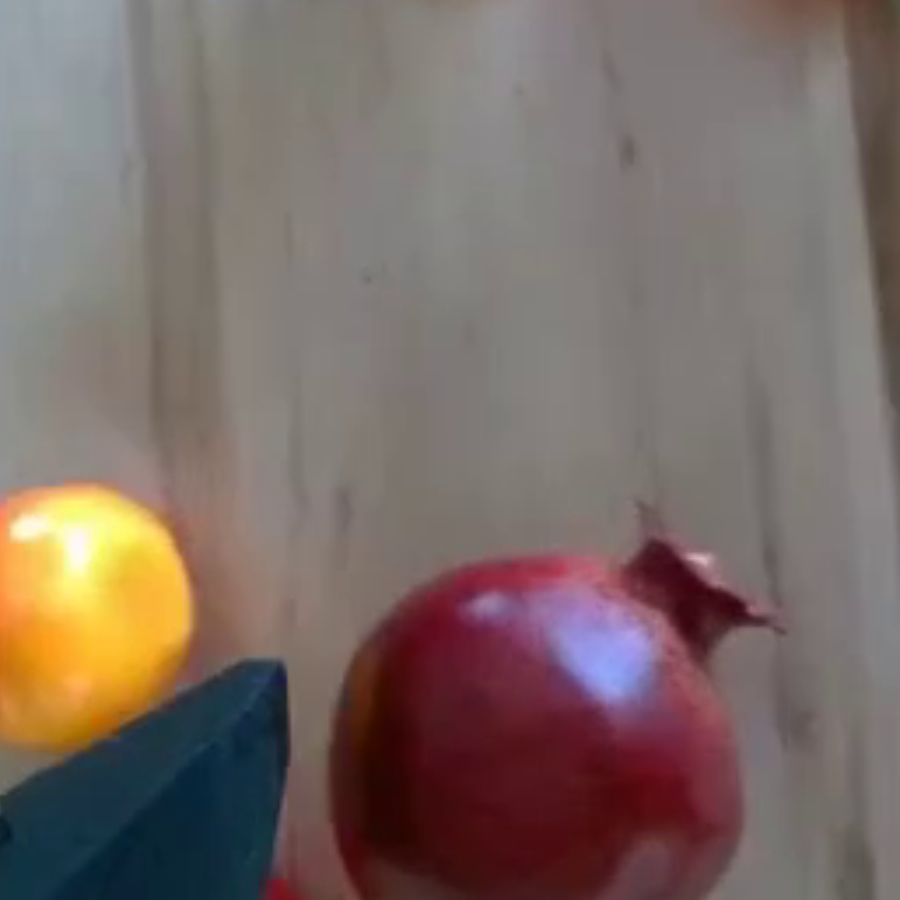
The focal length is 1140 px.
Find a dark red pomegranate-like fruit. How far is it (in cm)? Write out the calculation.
Pixel: (537, 768)
Edge pixels: (338, 710), (739, 777)
Apparent span = sqrt((739 - 338)^2 + (777 - 710)^2) = 407 px
Real span: about 4.2 cm
Depth = focal length * real span / apparent span = 1140 * 4.2 / 407 = 11.8 cm
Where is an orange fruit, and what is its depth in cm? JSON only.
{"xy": [57, 614], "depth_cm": 13.2}
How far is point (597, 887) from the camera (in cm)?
10.9
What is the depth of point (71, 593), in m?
0.133
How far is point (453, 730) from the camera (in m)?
0.110
